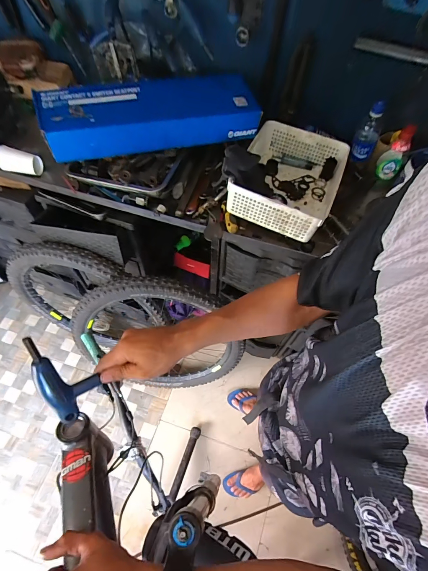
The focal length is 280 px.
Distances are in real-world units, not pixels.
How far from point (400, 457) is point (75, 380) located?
148.8 cm

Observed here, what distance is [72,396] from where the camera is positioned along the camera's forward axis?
1.166ft

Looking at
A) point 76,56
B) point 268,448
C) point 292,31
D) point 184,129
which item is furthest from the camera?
point 76,56

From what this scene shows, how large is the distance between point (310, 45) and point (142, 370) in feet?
2.737

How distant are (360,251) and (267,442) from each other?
402 millimetres

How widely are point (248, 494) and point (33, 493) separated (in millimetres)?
957

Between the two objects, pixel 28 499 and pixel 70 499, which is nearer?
pixel 70 499

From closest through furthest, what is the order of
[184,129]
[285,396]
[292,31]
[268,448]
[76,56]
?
[285,396], [268,448], [184,129], [292,31], [76,56]

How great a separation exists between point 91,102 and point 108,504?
0.830 m

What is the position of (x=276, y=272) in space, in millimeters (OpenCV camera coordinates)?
(183, -21, 847)

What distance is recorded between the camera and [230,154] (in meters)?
0.721

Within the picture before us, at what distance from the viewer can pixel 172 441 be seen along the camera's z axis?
3.977 feet

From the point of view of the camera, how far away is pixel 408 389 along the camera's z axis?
19.2 centimetres

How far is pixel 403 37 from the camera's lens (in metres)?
0.740

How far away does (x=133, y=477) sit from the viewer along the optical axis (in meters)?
1.150

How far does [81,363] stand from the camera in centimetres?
140.6

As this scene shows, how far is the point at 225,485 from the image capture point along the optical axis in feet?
3.606

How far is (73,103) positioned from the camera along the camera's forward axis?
0.709 meters

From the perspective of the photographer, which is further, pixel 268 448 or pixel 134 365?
pixel 268 448

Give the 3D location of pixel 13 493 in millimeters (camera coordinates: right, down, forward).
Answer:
(-898, 934, 1072)

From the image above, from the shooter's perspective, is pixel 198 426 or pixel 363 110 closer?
pixel 363 110

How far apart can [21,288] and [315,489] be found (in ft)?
4.220

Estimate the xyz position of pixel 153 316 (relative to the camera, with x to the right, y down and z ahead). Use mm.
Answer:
(-237, 140, 1073)
